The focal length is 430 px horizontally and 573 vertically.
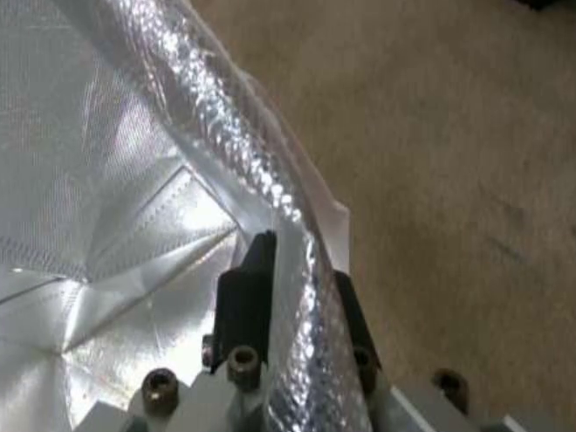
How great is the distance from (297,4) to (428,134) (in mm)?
410

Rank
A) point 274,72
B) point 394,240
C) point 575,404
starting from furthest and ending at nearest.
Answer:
point 274,72 > point 394,240 > point 575,404

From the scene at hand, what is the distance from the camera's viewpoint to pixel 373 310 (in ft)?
1.870

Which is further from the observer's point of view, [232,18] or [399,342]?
[232,18]

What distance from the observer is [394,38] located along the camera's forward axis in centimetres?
86.6

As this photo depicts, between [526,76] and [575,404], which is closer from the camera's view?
[575,404]

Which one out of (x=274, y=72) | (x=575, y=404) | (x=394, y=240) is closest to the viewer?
(x=575, y=404)

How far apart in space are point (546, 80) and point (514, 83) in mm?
48

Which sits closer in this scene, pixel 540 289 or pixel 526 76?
pixel 540 289

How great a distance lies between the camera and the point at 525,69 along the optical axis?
0.782 metres

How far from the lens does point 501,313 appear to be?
1.830ft

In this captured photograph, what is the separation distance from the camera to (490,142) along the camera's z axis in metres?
0.707

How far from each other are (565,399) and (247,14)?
0.799 metres

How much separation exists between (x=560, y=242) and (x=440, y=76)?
0.989 ft

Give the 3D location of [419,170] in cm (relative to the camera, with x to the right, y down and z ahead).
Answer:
(20.0, -5.1, 68.9)

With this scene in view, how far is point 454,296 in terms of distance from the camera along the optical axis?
57.5 cm

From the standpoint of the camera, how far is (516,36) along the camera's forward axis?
827 mm

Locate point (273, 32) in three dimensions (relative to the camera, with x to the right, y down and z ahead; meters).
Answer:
(-0.035, -0.294, 0.929)

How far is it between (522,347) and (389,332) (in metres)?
0.152

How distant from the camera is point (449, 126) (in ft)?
2.406

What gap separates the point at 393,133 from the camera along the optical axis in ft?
2.420

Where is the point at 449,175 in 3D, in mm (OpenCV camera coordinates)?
(242, -44, 680)

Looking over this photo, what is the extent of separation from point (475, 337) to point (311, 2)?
657 mm
